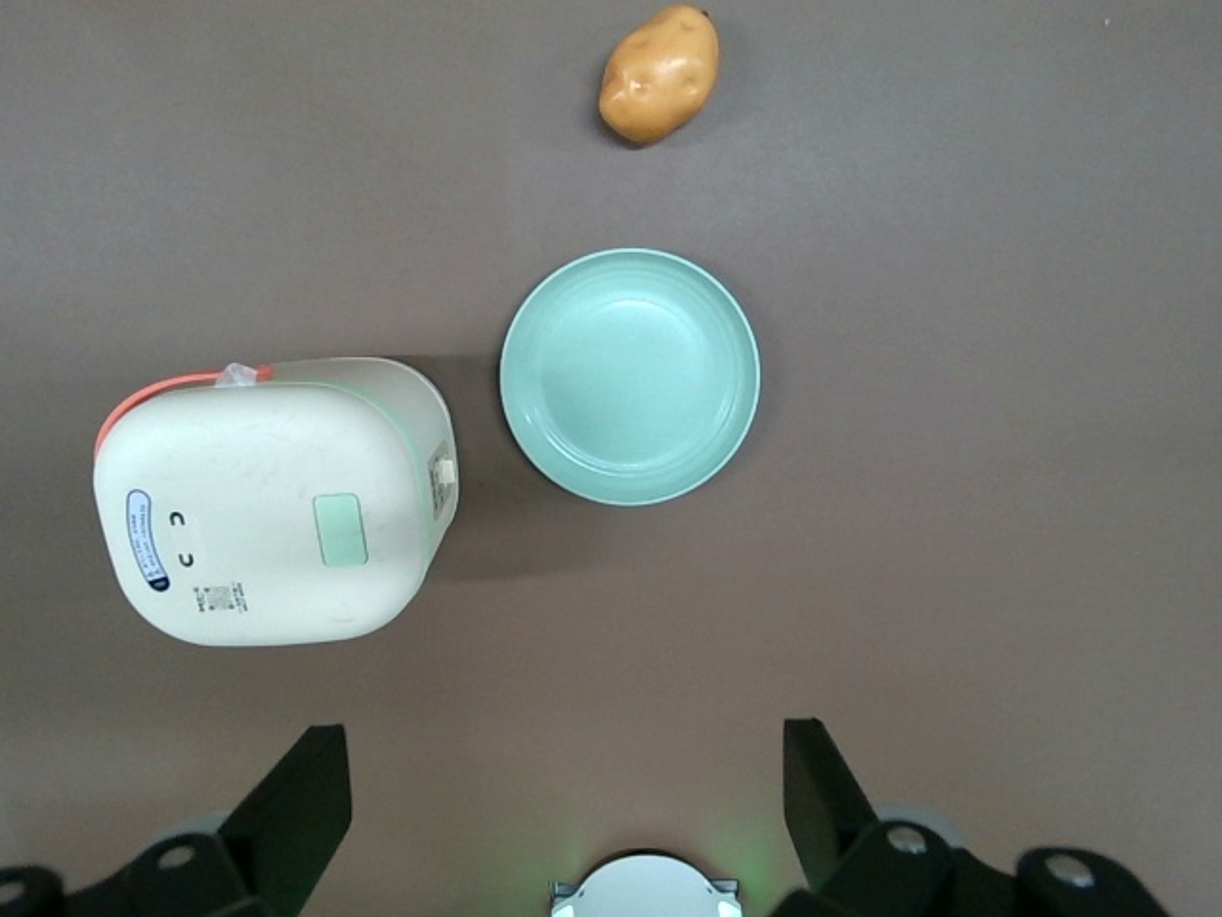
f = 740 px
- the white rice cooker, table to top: 18.6 cm
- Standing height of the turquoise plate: 1.9 cm
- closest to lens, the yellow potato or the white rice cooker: The white rice cooker
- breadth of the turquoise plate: 19.8 cm
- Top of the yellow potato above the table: 5.0 cm
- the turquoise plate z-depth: 58.3 cm
